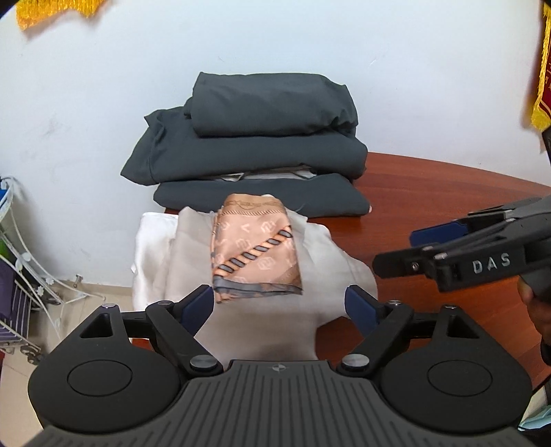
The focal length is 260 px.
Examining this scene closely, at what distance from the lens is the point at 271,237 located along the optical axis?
0.31 m

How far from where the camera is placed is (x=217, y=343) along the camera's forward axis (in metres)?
0.24

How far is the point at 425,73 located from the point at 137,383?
0.76 metres

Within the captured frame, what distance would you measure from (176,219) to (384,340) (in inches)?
14.00

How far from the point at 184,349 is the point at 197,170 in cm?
39.5

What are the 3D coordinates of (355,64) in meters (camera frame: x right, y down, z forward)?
(0.172, -0.383, 0.500)

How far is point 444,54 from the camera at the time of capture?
0.46 metres

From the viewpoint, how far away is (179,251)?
0.30 metres

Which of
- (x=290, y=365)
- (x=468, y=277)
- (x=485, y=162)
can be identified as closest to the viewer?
(x=290, y=365)

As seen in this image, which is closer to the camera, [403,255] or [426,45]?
[403,255]

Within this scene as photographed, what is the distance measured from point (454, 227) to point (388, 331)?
17.5 centimetres

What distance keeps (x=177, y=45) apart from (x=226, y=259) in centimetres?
49.2

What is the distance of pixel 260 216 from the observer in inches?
12.88

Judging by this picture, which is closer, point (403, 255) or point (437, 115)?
point (403, 255)

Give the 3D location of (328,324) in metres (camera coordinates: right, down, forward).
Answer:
(0.062, 0.130, 0.329)

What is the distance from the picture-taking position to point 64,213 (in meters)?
0.72

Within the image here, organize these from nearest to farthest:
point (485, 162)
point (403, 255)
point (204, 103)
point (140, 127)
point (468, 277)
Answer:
point (468, 277) → point (403, 255) → point (204, 103) → point (140, 127) → point (485, 162)

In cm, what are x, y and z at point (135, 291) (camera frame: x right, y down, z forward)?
(-18.3, 8.0, 28.1)

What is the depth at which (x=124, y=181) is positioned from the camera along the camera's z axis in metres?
0.67

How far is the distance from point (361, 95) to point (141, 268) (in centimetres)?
59.8

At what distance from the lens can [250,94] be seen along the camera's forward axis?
0.39 m

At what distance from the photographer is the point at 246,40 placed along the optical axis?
17.52 inches

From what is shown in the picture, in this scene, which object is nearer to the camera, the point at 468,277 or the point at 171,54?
the point at 468,277
